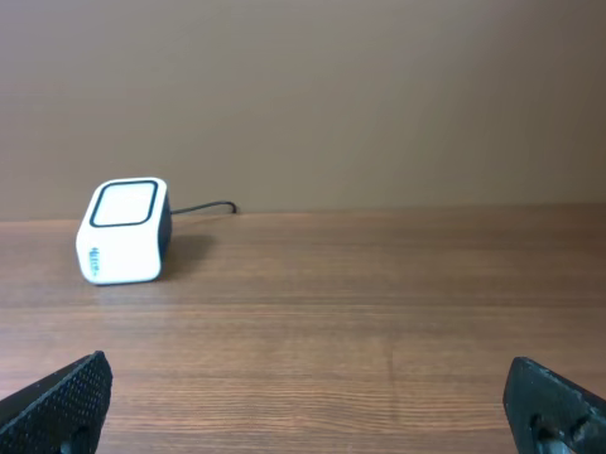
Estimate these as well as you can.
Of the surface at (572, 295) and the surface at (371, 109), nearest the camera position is the surface at (572, 295).
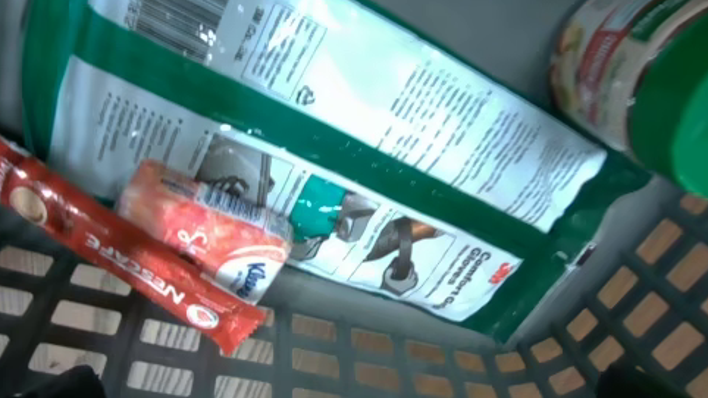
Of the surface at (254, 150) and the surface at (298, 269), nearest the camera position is the surface at (254, 150).
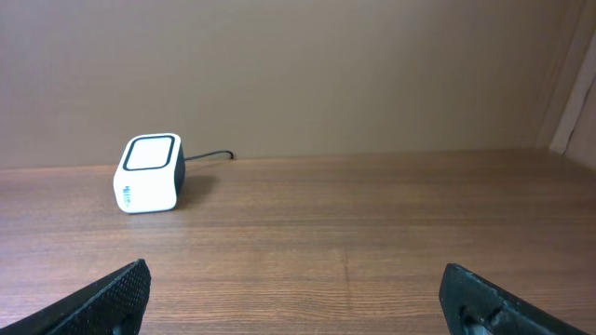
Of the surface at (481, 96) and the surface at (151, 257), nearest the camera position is the surface at (151, 257).
